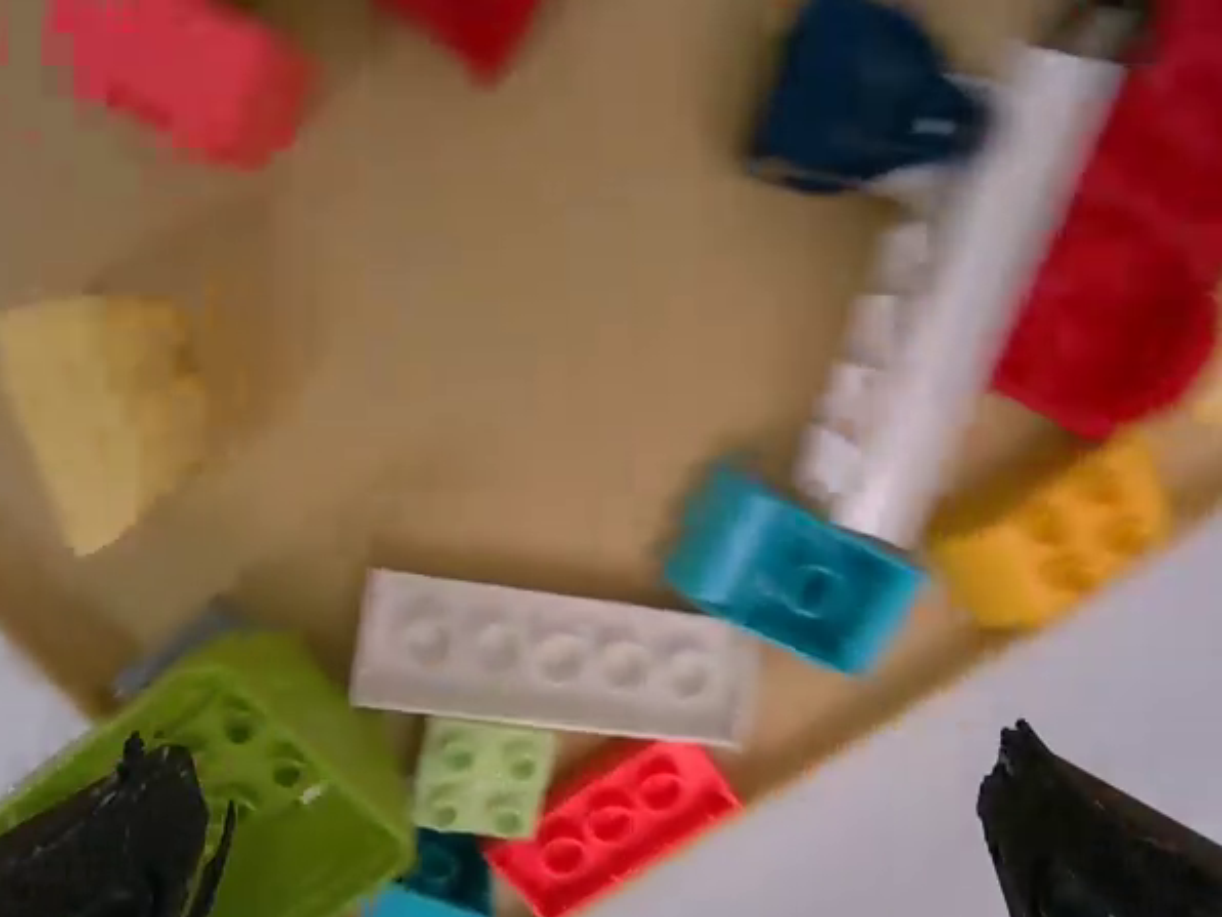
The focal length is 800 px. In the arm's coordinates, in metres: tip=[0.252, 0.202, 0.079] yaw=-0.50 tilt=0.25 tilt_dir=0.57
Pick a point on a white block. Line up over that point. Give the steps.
White block: at (550, 657)
Going straight down, the gripper lands at: (532, 534)
Offset right in the picture ≈ 0.004 m
Offset up in the picture ≈ -0.028 m
Picture right, in the arm's axes = (cos(yaw), sin(yaw)) = (cos(-0.50), sin(-0.50)) = (0.878, -0.479)
Picture up, in the arm's axes = (-sin(yaw), cos(yaw)) = (0.479, 0.878)
Move = offset right × picture right + offset up × picture up = 0.004 × (0.878, -0.479) + (-0.028) × (0.479, 0.878) = (-0.010, -0.027) m
Target = tip + move = (0.252, 0.202) + (-0.010, -0.027) = (0.242, 0.175) m
Length of the move = √((-0.010)² + (-0.027)²) = 0.029 m
Lined up to begin with (within 0.02 m)? 0.029 ≥ 0.02, so no
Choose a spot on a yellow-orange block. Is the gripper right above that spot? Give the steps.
Yellow-orange block: at (1058, 538)
Going straight down, the gripper lands at: (532, 534)
Offset right in the picture ≈ 0.129 m
Offset up in the picture ≈ -0.001 m
Picture right, in the arm's axes = (cos(yaw), sin(yaw)) = (cos(-0.50), sin(-0.50)) = (0.878, -0.479)
Picture up, in the arm's axes = (-sin(yaw), cos(yaw)) = (0.479, 0.878)
Move = offset right × picture right + offset up × picture up = 0.129 × (0.878, -0.479) + (-0.001) × (0.479, 0.878) = (0.113, -0.063) m
Target = tip + move = (0.252, 0.202) + (0.113, -0.063) = (0.365, 0.139) m
Length of the move = √(0.113² + (-0.063)²) = 0.129 m
Lined up (within 0.02 m)? 0.129 ≥ 0.02, so no
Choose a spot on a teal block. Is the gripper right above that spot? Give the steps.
Teal block: at (792, 565)
Going straight down, the gripper lands at: (532, 534)
Offset right in the picture ≈ 0.062 m
Offset up in the picture ≈ -0.005 m
Picture right, in the arm's axes = (cos(yaw), sin(yaw)) = (cos(-0.50), sin(-0.50)) = (0.878, -0.479)
Picture up, in the arm's axes = (-sin(yaw), cos(yaw)) = (0.479, 0.878)
Move = offset right × picture right + offset up × picture up = 0.062 × (0.878, -0.479) + (-0.005) × (0.479, 0.878) = (0.052, -0.034) m
Target = tip + move = (0.252, 0.202) + (0.052, -0.034) = (0.304, 0.168) m
Length of the move = √(0.052² + (-0.034)²) = 0.062 m
Lined up (within 0.02 m)? 0.062 ≥ 0.02, so no
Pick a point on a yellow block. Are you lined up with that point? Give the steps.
Yellow block: at (101, 411)
Going straight down, the gripper lands at: (532, 534)
Offset right in the picture ≈ -0.082 m
Offset up in the picture ≈ 0.037 m
Picture right, in the arm's axes = (cos(yaw), sin(yaw)) = (cos(-0.50), sin(-0.50)) = (0.878, -0.479)
Picture up, in the arm's axes = (-sin(yaw), cos(yaw)) = (0.479, 0.878)
Move = offset right × picture right + offset up × picture up = -0.082 × (0.878, -0.479) + 0.037 × (0.479, 0.878) = (-0.054, 0.072) m
Target = tip + move = (0.252, 0.202) + (-0.054, 0.072) = (0.198, 0.274) m
Length of the move = √((-0.054)² + 0.072²) = 0.090 m
Lined up (within 0.02 m)? 0.090 ≥ 0.02, so no
